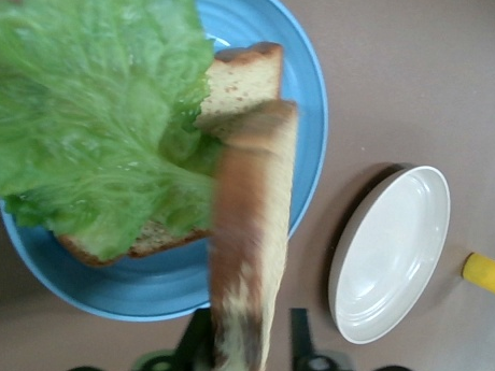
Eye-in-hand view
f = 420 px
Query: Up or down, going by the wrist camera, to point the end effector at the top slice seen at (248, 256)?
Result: up
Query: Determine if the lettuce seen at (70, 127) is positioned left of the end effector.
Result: yep
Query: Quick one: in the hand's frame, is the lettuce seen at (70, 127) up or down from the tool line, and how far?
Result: up: 8.1 cm
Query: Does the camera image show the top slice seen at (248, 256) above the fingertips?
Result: yep
